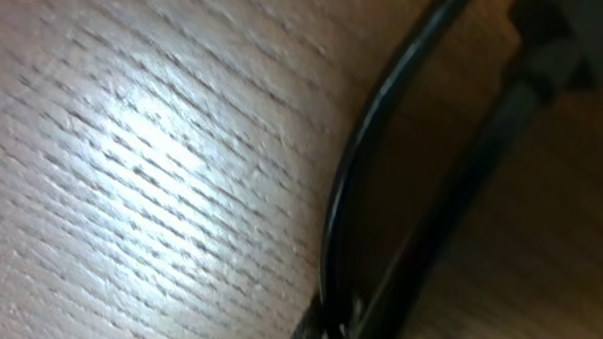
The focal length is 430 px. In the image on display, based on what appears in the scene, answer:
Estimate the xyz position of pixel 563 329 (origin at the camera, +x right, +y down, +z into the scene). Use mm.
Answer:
(59, 36, 90)

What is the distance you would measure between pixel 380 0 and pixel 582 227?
0.191ft

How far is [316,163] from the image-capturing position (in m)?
0.081

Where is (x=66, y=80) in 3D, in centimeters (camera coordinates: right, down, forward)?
(-4.2, -1.6, 8.0)

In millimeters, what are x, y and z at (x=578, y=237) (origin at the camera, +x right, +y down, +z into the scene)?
(55, 14, 81)

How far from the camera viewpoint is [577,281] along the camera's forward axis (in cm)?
8.5

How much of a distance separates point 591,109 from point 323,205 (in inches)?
2.01

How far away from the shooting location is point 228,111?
0.260 feet

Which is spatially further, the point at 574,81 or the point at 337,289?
the point at 337,289

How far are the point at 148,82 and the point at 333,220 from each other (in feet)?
0.139

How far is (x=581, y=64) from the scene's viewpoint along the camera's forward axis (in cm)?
6.8

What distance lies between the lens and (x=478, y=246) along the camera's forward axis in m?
0.084

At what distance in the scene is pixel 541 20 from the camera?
67mm

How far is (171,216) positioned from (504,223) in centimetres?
6.7

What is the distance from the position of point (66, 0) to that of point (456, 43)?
0.065m

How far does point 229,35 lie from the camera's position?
2.93 inches

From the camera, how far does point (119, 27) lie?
0.249 ft

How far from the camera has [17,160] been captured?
88mm

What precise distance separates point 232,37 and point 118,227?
46mm
